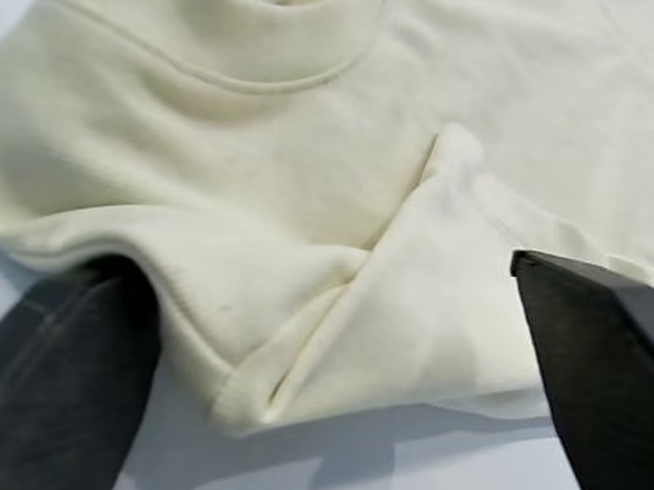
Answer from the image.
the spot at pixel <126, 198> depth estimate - 8.7 cm
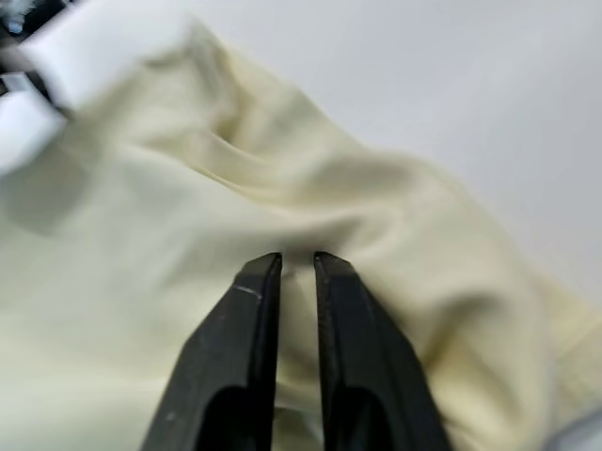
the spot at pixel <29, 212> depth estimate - 17.4 cm
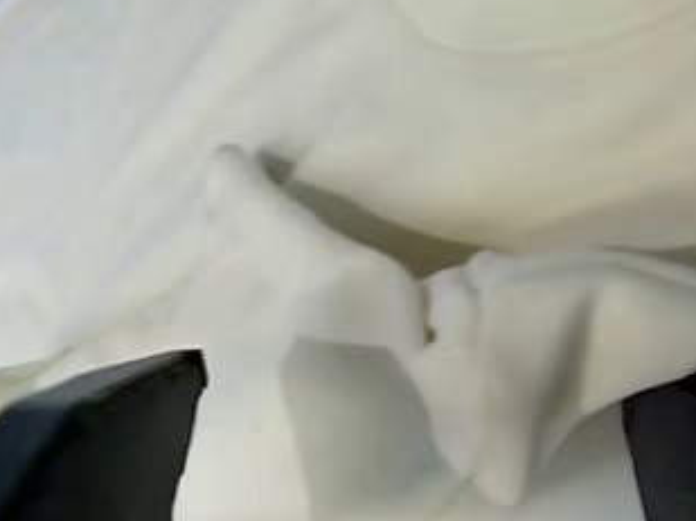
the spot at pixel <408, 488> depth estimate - 10.6 cm
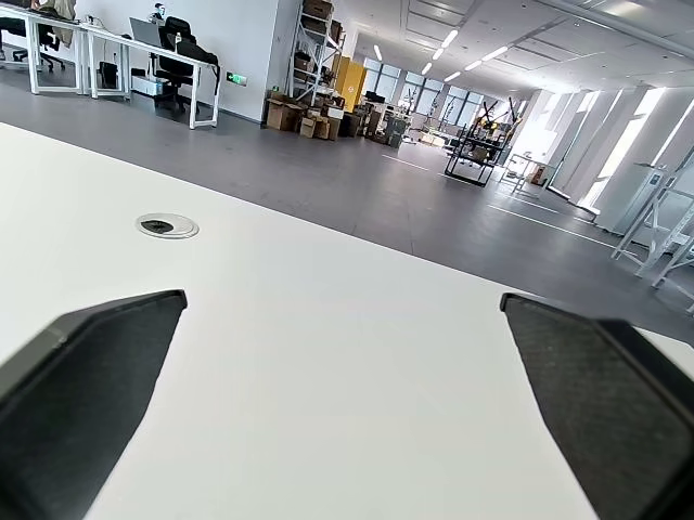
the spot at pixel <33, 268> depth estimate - 23.9 cm
